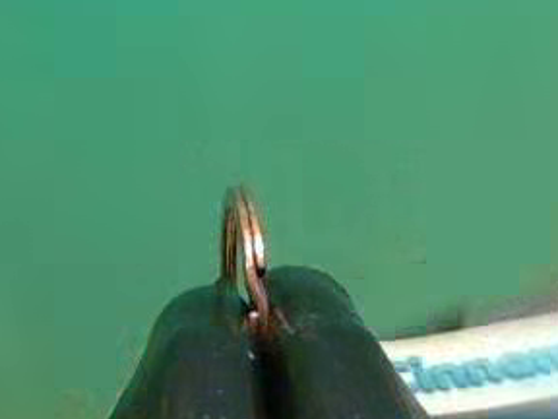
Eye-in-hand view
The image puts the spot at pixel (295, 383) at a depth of 3 inches.
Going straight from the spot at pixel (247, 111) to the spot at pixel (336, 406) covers 10 inches.
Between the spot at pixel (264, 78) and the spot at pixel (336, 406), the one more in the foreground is the spot at pixel (336, 406).
